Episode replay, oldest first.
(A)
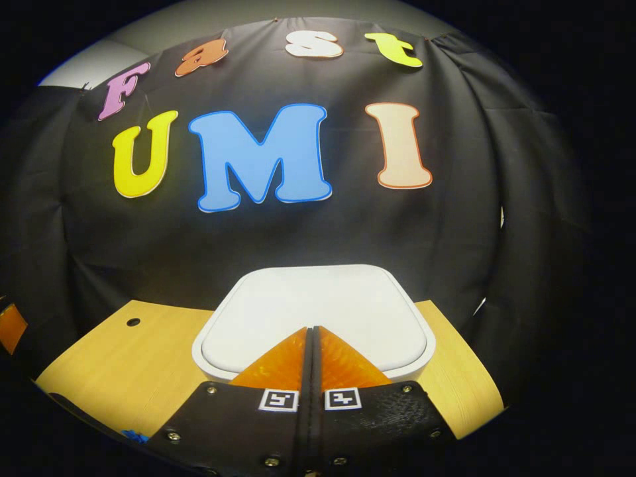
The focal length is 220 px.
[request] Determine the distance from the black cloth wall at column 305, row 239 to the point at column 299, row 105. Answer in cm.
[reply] roughly 40.2 cm
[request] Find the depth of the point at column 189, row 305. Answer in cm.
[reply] roughly 56.7 cm
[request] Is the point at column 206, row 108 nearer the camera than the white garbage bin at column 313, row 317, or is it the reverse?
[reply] the white garbage bin at column 313, row 317
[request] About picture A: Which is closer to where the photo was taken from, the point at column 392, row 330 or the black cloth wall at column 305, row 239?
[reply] the point at column 392, row 330
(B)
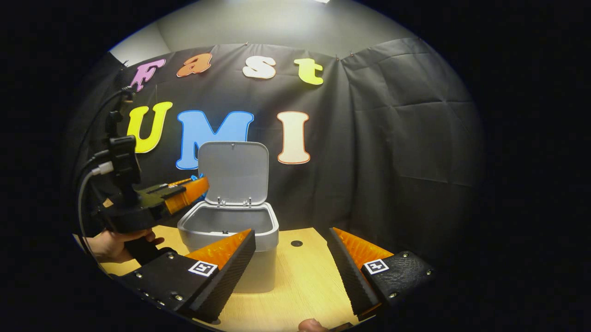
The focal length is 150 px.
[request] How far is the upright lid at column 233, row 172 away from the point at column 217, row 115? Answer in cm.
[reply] roughly 39.0 cm
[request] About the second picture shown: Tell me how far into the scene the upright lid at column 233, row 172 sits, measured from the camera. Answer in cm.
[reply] roughly 38.1 cm
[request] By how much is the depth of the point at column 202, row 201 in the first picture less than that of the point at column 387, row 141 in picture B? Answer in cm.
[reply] 14.1 cm
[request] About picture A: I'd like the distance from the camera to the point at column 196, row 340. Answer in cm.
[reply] roughly 14.2 cm
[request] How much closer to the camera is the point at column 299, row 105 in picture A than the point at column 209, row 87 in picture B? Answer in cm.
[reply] 10.3 cm
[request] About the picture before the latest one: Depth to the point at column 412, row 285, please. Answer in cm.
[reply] roughly 58.6 cm
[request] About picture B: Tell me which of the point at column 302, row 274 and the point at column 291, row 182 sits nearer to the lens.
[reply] the point at column 302, row 274
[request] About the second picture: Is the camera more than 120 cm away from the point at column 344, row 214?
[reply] no
